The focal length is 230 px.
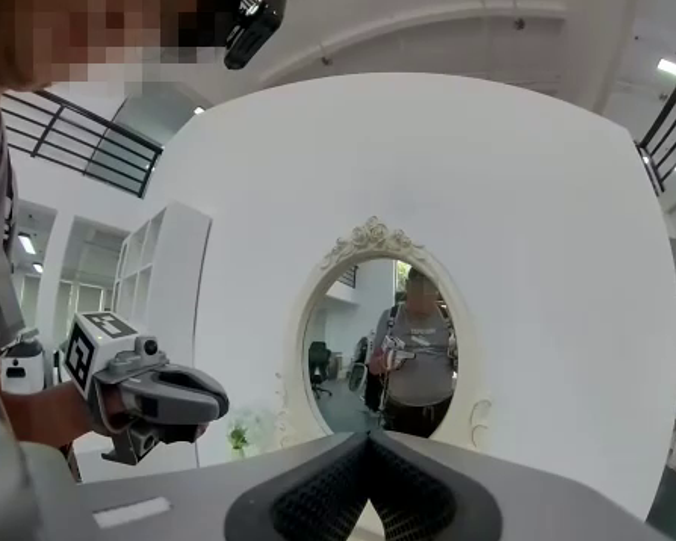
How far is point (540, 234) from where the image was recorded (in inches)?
20.21

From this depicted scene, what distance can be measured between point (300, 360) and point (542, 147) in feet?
3.708

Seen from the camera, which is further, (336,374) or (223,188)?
(223,188)

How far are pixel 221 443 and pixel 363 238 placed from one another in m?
1.097

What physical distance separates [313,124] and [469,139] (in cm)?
73.1

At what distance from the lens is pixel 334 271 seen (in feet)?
2.322

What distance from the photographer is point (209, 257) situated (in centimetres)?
119.9

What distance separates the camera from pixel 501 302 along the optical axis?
0.499 meters

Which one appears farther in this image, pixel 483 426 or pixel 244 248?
pixel 244 248

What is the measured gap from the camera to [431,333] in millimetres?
548

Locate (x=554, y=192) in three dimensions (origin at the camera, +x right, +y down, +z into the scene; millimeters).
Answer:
(658, -281, 534)

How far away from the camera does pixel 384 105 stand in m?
0.939

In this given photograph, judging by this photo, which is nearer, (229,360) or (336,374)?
(336,374)

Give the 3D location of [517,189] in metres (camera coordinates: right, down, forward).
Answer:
(0.543, -0.278, 0.583)

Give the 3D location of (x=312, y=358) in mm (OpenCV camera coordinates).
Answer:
(-89, 286, 711)

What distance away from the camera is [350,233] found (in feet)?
2.445

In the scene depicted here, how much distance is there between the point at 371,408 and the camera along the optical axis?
0.575 metres

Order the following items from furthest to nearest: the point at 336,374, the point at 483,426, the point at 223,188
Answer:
the point at 223,188, the point at 336,374, the point at 483,426

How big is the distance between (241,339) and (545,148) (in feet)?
4.433

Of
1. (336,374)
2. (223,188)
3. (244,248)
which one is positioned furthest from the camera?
(223,188)

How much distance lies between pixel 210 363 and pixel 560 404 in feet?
4.365

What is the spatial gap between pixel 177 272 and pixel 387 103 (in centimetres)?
128.4

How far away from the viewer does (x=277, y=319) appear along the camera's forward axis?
0.794 meters
